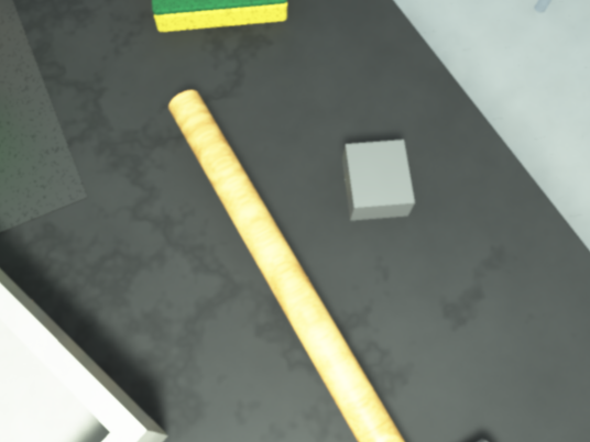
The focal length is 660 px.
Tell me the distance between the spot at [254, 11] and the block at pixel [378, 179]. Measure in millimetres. 172 millimeters
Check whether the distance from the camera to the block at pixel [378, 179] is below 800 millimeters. Yes
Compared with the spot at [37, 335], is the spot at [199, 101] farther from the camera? Yes
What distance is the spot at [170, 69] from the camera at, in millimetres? 511 millimeters
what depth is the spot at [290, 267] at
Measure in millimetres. 432 millimeters
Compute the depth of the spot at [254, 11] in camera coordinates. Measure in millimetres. 512 millimeters
